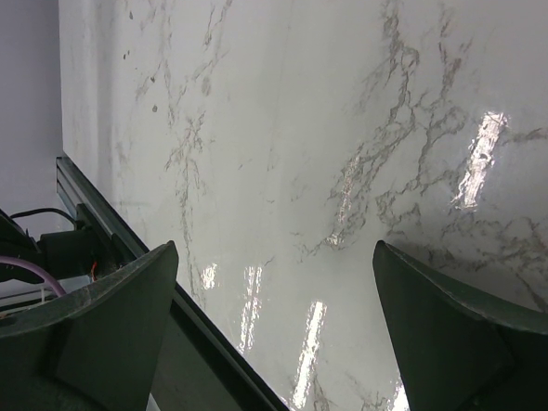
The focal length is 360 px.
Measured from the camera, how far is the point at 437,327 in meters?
0.091

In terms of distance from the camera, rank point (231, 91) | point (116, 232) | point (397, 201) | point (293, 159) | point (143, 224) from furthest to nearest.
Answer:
1. point (116, 232)
2. point (143, 224)
3. point (231, 91)
4. point (293, 159)
5. point (397, 201)

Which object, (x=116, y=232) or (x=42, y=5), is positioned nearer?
(x=116, y=232)

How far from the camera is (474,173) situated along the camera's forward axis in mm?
121

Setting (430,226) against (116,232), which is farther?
(116,232)

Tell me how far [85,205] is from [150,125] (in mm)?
285

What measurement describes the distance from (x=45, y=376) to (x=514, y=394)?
0.084 meters

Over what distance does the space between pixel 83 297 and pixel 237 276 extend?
156 mm

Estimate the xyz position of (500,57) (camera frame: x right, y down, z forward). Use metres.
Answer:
(0.071, -0.047, 0.112)

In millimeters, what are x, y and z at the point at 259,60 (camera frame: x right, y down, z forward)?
(-8, -82, 205)

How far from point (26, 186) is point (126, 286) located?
752 mm

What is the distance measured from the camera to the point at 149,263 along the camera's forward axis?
0.121 m

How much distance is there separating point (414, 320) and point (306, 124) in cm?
10.8

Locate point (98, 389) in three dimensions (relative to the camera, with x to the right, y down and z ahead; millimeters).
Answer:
(-41, 43, 86)

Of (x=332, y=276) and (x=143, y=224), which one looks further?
(x=143, y=224)

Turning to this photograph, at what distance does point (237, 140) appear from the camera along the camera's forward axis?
0.753 feet

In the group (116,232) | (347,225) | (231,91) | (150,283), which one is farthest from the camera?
(116,232)

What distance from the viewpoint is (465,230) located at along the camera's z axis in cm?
12.5

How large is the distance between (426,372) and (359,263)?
6.7cm

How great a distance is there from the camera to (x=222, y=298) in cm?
26.2

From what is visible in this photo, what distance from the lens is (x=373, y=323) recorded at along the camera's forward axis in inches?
6.29

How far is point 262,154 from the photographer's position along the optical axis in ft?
0.690

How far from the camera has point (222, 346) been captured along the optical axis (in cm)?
27.3
